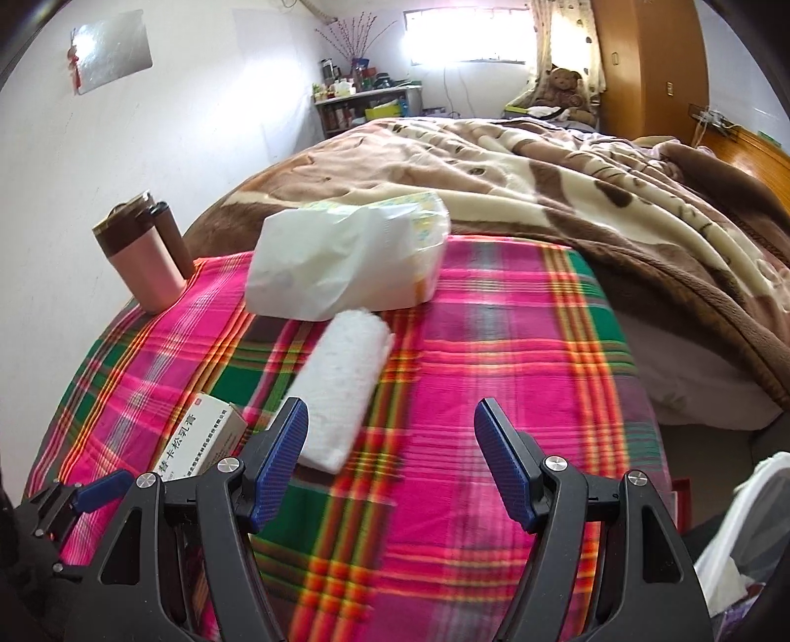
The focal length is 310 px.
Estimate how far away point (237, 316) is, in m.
0.250
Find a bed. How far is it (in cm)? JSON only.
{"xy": [543, 163], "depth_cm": 51.4}
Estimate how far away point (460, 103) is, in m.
1.830
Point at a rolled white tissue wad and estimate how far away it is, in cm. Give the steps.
Pixel: (343, 383)
Edge pixels: (297, 373), (370, 402)
Size in pixels = sqrt((370 - 297)^2 + (402 - 373)^2) = 79 px
Real size ≈ 4.5 cm
Depth = focal length * real size / size in pixels = 310 * 4.5 / 79 = 17.7 cm
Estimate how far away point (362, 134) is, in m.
0.961
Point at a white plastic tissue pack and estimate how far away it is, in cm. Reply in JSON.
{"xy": [346, 260], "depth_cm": 19.9}
